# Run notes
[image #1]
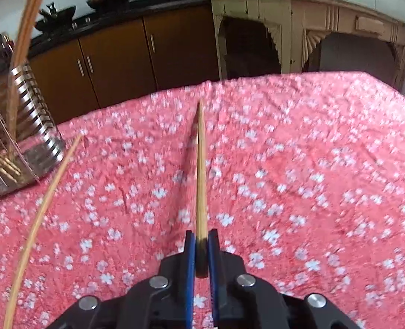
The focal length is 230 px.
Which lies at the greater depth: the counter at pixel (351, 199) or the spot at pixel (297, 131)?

Of the counter at pixel (351, 199) and the spot at pixel (297, 131), the one farther from the camera is the spot at pixel (297, 131).

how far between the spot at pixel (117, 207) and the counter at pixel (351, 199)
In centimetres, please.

The segment joining the spot at pixel (117, 207) and the counter at pixel (351, 199) has a length of 20.2 cm.

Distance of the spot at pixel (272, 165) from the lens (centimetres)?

In this image, the depth of the spot at pixel (272, 165) is roughly 20.7 cm.

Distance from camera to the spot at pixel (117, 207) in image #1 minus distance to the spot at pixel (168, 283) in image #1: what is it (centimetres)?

The spot at pixel (117, 207) in image #1 is farther from the camera than the spot at pixel (168, 283) in image #1 by 11.5 cm.

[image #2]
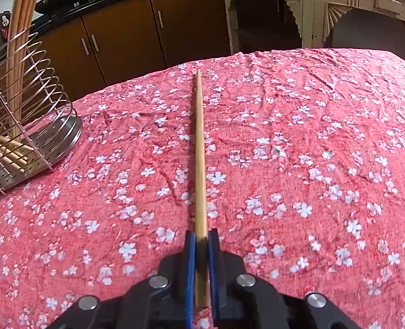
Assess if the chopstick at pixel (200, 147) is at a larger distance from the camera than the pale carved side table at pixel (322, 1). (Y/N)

N

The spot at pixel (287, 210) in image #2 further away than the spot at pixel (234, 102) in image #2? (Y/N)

N

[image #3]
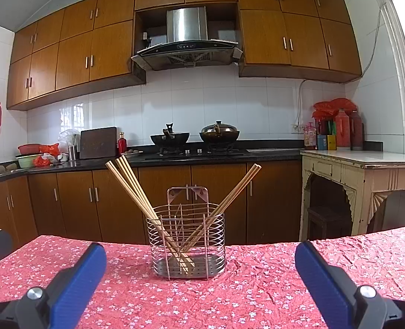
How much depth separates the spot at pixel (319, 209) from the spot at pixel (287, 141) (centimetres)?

The spot at pixel (287, 141) is farther from the camera than the spot at pixel (319, 209) by 76.3 cm.

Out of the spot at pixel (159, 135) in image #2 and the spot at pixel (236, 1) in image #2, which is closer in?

Of the spot at pixel (159, 135) in image #2 and the spot at pixel (236, 1) in image #2, the camera is closer to the spot at pixel (159, 135) in image #2.

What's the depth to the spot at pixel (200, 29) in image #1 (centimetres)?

Measured from the camera, the spot at pixel (200, 29) in image #1 is 117.7 cm away.

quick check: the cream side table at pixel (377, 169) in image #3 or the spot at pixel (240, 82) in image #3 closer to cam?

Of the cream side table at pixel (377, 169) in image #3 and the spot at pixel (240, 82) in image #3, nearest the camera position is the cream side table at pixel (377, 169) in image #3.

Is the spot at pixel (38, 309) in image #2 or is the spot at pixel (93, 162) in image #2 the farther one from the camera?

Of the spot at pixel (38, 309) in image #2 and the spot at pixel (93, 162) in image #2, the one sitting further away is the spot at pixel (93, 162) in image #2.

